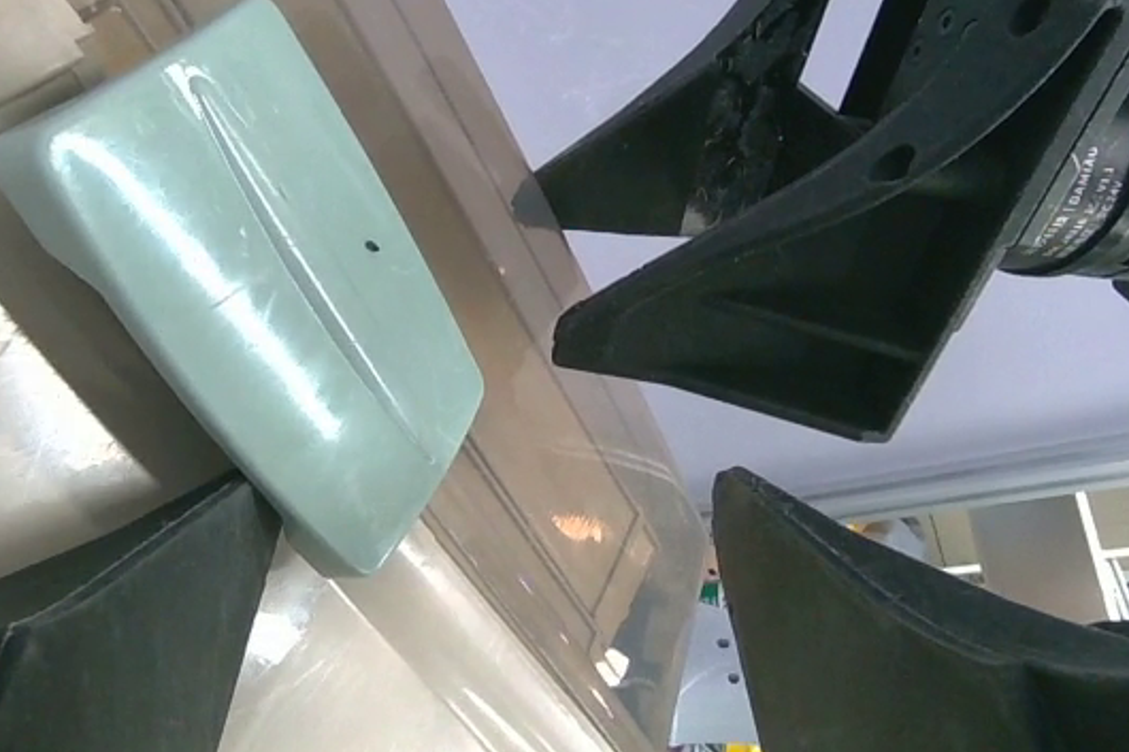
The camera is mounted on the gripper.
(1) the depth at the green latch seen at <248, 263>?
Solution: That's 121 millimetres.
